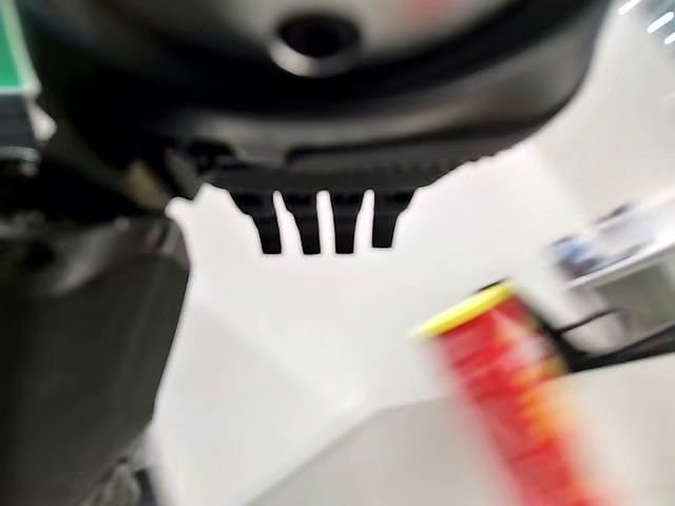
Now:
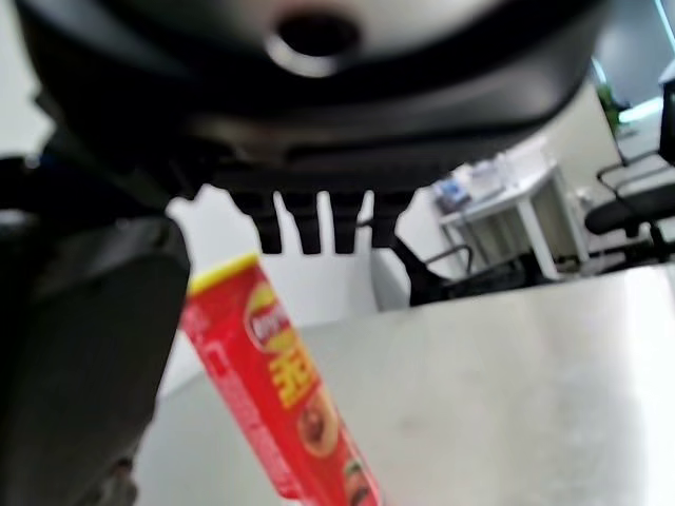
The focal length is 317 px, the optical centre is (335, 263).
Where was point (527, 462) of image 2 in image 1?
out of view
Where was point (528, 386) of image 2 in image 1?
out of view
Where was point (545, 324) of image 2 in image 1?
out of view
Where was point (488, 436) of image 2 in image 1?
out of view
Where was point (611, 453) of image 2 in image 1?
out of view
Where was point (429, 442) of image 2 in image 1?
out of view
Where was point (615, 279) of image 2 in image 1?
out of view
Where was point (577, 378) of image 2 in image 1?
out of view
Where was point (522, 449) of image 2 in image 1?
out of view
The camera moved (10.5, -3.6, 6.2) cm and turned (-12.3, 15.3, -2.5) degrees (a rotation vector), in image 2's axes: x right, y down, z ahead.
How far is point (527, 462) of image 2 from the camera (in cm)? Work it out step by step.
In image 1: out of view, so can't triangulate
Depth ≈ 18.8 cm
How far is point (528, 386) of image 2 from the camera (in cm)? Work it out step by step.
In image 1: out of view, so can't triangulate
Depth ≈ 24.5 cm
